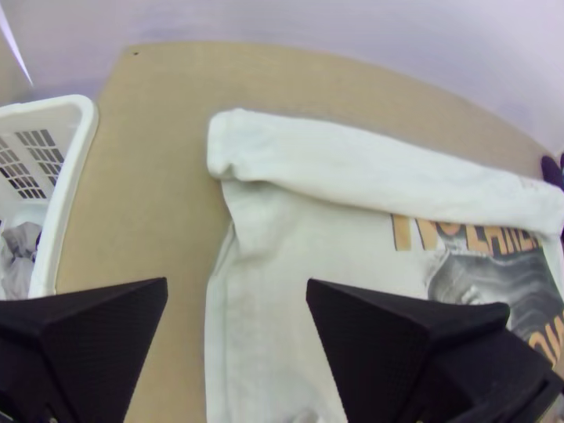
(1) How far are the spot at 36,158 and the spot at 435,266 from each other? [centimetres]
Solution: 58 cm
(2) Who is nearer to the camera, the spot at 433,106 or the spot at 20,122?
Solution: the spot at 20,122
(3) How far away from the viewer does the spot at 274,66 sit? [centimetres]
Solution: 32 cm
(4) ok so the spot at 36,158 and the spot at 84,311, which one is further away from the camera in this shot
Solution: the spot at 36,158
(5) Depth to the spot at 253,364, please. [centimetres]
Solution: 18 cm
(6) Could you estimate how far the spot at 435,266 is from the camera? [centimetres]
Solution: 25 cm
